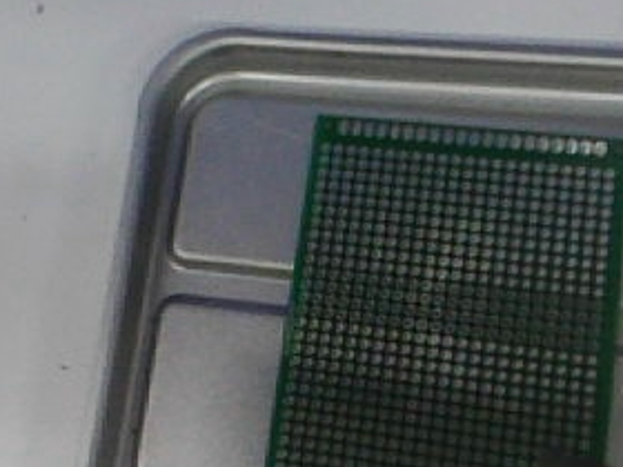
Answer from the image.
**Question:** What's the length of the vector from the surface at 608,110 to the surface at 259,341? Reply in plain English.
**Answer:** Just about 81 mm.

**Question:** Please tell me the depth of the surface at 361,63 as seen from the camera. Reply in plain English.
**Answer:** The depth is 224 mm.

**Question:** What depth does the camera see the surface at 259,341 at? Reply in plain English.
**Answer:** 215 mm or so.

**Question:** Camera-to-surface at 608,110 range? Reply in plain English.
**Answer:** Estimated at 220 mm.

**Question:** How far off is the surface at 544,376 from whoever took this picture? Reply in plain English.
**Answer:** Roughly 209 mm from the viewpoint.

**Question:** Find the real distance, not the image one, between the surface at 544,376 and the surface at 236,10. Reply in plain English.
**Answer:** Close to 100 mm.

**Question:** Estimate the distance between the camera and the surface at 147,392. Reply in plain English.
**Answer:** Somewhere near 214 mm.

